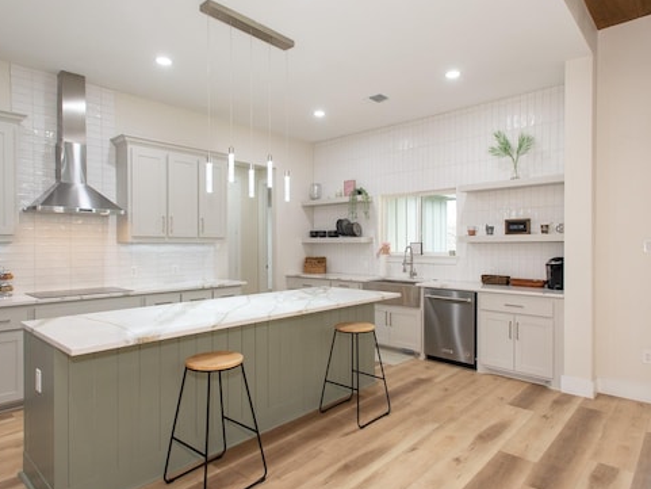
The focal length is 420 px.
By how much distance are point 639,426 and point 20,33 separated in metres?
5.70

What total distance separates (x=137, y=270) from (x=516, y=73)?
14.8ft

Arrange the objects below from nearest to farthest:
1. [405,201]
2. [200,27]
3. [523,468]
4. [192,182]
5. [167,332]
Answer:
[167,332]
[523,468]
[200,27]
[192,182]
[405,201]

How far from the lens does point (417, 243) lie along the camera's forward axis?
5640mm

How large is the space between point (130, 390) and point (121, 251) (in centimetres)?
264

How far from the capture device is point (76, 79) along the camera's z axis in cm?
412

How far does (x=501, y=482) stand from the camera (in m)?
2.42

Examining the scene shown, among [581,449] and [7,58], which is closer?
[581,449]

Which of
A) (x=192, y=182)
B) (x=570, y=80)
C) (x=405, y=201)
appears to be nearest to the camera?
(x=570, y=80)

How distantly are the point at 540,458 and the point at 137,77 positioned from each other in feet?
15.6

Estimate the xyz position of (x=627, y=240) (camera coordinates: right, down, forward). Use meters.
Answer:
(2.72, -0.03, 3.75)

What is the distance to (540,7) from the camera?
9.77 ft

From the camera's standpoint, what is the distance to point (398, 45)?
3535 millimetres

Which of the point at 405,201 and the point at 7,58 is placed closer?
the point at 7,58

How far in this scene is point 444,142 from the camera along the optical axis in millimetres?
5345

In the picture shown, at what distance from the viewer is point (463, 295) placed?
180 inches

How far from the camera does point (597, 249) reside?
387 cm

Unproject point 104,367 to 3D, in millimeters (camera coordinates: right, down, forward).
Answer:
(-1196, 669, 2247)

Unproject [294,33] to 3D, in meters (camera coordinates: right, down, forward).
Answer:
(-0.24, -1.66, 3.31)

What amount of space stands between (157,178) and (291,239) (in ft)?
8.01

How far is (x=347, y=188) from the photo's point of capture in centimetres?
635

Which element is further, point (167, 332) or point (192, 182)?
point (192, 182)

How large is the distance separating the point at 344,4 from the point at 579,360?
11.8 ft
